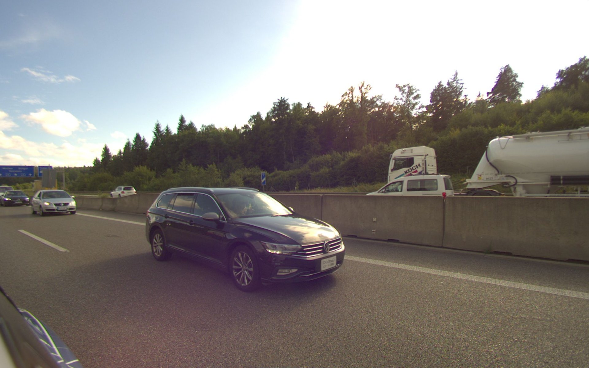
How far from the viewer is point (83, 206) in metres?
23.2

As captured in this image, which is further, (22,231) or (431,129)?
(431,129)

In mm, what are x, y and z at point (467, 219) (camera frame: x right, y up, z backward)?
(3968, -794, -6822)

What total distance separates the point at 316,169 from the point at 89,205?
3432 cm

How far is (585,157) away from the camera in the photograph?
13074 mm

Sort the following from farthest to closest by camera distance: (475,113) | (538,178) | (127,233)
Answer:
(475,113)
(538,178)
(127,233)

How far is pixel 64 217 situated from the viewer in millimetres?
16840

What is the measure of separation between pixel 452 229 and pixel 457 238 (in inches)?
8.4

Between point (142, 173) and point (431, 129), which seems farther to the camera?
point (142, 173)

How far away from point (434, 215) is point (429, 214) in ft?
0.35

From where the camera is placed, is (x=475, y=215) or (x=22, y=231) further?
(x=22, y=231)

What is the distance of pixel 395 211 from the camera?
788 cm

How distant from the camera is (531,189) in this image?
11.4 metres

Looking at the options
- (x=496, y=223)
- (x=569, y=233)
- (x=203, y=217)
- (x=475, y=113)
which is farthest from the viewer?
(x=475, y=113)

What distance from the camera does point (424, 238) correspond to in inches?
286

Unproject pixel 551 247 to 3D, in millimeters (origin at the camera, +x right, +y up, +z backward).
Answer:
(5000, -1193, -5848)

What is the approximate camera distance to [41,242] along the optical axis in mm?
8736

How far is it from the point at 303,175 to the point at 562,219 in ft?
141

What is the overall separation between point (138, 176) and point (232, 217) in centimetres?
7097

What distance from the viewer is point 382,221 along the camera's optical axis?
8115 millimetres

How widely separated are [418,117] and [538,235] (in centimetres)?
6117

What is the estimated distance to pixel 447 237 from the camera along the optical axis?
699cm

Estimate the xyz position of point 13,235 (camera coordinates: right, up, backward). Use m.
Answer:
(-9.10, -1.70, -10.10)
